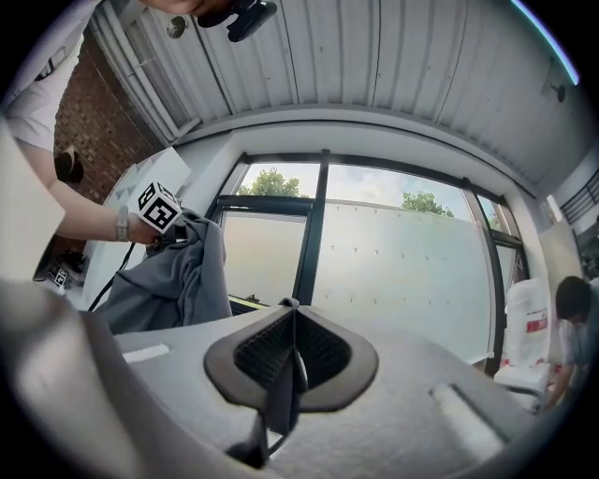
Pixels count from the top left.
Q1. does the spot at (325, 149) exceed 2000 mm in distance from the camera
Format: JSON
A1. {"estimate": false}

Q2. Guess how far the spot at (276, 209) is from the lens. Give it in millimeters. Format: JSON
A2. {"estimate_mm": 1055}

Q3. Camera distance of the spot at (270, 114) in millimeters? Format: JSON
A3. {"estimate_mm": 1079}

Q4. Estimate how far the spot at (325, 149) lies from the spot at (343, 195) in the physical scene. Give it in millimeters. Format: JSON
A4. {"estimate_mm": 543}

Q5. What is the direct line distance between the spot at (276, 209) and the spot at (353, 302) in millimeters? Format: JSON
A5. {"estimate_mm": 829}

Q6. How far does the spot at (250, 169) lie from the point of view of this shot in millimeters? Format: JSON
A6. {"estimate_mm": 1437}

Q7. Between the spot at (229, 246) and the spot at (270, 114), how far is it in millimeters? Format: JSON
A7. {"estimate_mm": 1277}

